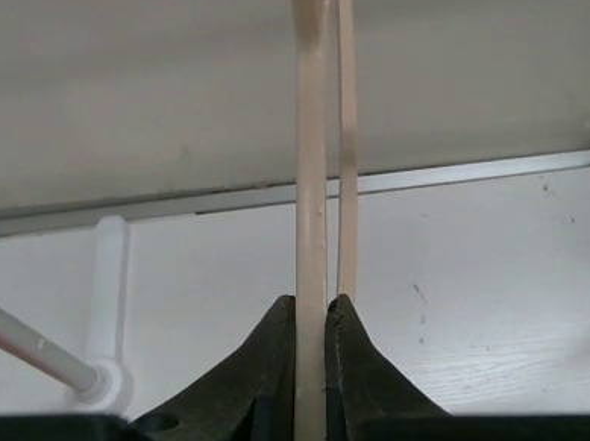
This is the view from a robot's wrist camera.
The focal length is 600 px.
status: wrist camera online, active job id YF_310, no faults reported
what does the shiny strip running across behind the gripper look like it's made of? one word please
metal
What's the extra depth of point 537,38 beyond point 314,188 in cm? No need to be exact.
39 centimeters.
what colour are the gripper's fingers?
black or very dark grey
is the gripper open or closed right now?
it's closed on the long thin thing between its fingers.
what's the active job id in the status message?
the active job id is YF_310.
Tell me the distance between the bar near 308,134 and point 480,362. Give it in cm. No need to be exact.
46 centimeters.
